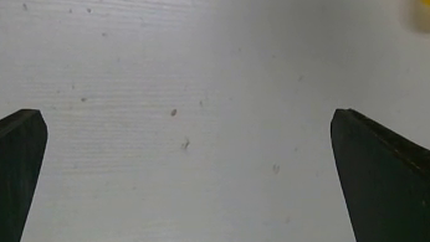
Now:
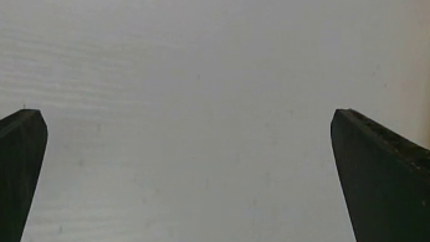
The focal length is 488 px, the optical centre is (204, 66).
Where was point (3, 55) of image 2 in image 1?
out of view
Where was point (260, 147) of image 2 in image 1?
out of view
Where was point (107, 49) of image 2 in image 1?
out of view
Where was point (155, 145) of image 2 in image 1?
out of view
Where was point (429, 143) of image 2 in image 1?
out of view
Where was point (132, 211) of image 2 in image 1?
out of view
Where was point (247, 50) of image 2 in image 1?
out of view
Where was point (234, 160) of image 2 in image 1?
out of view
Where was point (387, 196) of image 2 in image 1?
on the gripper
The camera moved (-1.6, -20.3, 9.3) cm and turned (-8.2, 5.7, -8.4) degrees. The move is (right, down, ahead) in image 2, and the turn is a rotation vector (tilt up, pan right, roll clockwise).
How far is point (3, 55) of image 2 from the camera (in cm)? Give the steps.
In image 1: out of view, so can't triangulate
Depth ~ 21.2 cm
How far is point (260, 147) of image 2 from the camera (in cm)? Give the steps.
In image 1: out of view, so can't triangulate
Depth ~ 30.9 cm
